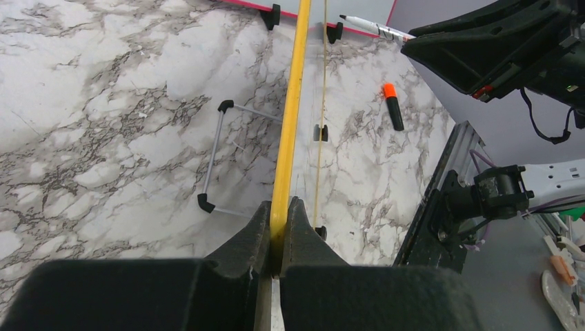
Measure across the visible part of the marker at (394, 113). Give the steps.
Physical size ≈ 10.8 cm
Opposite edges: (387, 83), (399, 130)
Apparent size = sqrt((399 - 387)^2 + (130 - 83)^2) = 49 px
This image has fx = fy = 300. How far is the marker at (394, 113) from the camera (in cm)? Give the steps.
Depth = focal length * physical size / apparent size = 300 * 10.8 / 49 = 66.1 cm
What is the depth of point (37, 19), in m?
0.31
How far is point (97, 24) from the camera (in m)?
0.35
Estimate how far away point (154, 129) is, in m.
0.34
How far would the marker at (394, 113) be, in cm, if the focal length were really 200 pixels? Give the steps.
Depth = focal length * physical size / apparent size = 200 * 10.8 / 49 = 44.1 cm
